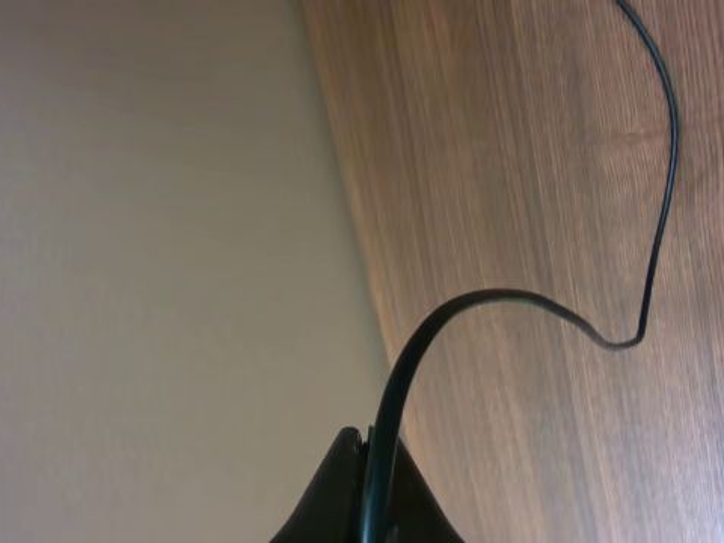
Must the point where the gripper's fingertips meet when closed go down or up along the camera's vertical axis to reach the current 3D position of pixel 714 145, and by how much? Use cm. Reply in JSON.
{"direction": "up", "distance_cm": 10.4}

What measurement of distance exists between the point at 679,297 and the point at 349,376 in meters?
0.343

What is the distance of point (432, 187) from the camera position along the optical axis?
1.439 ft

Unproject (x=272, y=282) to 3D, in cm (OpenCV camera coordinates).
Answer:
(-9.2, 1.1, 50.3)

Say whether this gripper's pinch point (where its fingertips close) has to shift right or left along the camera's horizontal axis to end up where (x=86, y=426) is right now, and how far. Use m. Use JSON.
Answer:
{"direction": "left", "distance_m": 0.229}

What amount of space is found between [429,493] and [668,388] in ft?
1.038

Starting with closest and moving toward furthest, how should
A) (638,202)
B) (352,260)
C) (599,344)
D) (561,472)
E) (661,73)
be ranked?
1. (661,73)
2. (638,202)
3. (599,344)
4. (561,472)
5. (352,260)

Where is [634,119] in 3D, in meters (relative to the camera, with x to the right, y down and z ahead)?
(0.165, -0.092, 0.291)

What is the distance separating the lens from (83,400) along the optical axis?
15.98 inches

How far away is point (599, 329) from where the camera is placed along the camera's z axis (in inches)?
13.52

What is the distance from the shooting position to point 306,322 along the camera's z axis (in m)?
0.523

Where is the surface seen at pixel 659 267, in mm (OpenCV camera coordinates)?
(186, -2, 300)

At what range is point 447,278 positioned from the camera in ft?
1.489

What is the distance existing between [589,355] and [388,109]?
27.6 cm

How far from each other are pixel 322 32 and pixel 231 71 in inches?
4.04

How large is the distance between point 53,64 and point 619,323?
48.6 cm

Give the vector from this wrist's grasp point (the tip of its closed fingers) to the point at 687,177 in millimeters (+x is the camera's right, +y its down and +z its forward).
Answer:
(186, -89, 181)

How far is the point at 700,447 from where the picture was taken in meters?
0.308

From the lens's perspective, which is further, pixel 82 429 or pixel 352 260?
pixel 352 260

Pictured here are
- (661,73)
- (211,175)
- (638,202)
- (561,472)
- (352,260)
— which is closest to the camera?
(661,73)

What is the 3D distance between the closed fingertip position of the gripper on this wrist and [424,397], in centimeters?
45.0

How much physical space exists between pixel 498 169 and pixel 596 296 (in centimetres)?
11.9

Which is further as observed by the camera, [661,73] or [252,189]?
[252,189]

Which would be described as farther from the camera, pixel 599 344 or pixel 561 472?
pixel 561 472

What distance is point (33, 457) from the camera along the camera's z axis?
38.5 cm

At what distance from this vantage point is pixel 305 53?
1.746 feet

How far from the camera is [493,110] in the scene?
36.8cm
